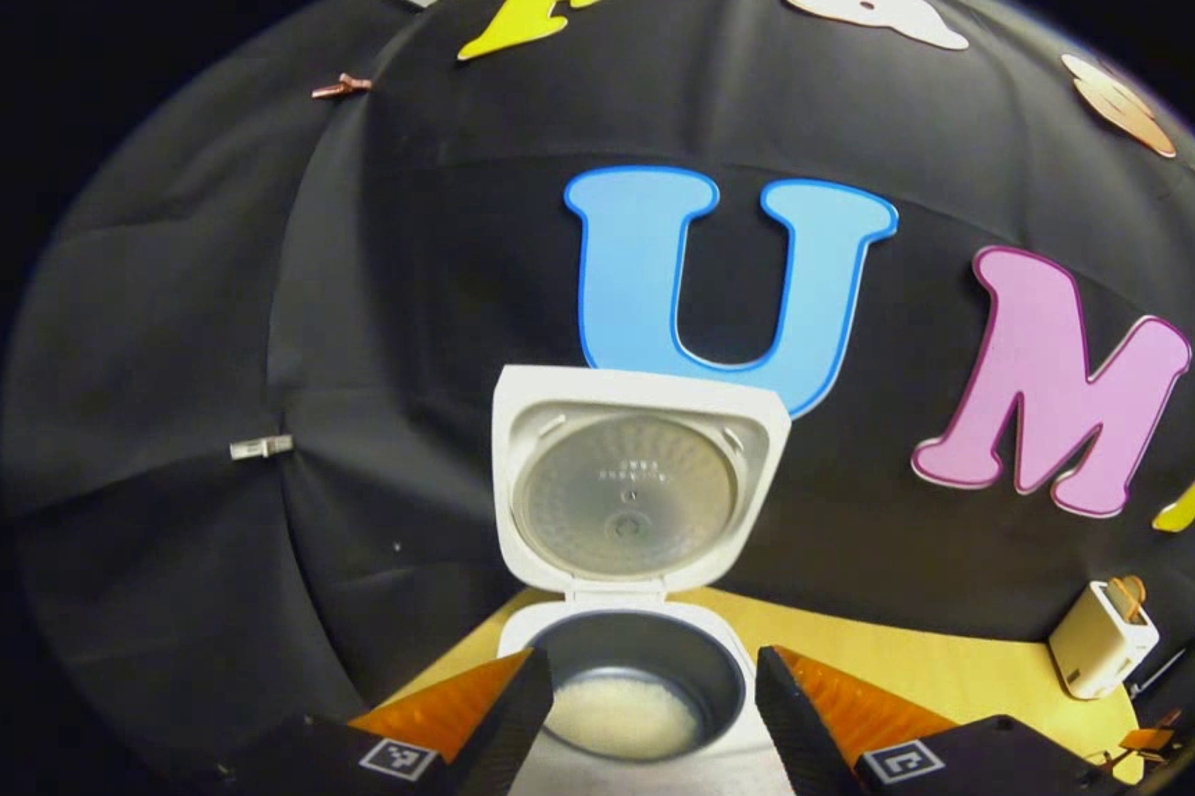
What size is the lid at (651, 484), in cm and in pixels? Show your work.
True size ≈ 23.5 cm
Edges: (494, 476), (766, 490)
Apparent size = √((766 - 494)² + (490 - 476)²) = 272 px
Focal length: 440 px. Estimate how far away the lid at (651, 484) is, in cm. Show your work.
Distance = focal length × true size / apparent size = 440 × 23.5 / 272 = 38.0 cm
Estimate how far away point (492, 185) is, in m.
0.404
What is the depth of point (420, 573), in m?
0.701
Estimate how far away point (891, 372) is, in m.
0.398
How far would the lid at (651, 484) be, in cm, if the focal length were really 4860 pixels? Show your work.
Distance = focal length × true size / apparent size = 4860 × 23.5 / 272 = 419.9 cm
